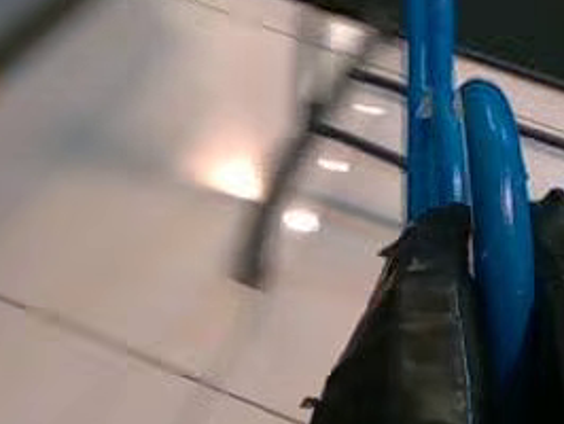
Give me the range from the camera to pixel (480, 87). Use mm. roughly 98 mm
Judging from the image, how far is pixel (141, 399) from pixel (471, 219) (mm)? roughly 847 mm
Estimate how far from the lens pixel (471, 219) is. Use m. roughly 0.09 m
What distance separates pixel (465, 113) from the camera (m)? roughly 0.09 m
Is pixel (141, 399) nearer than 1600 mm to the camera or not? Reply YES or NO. YES
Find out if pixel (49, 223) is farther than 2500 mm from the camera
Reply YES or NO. NO
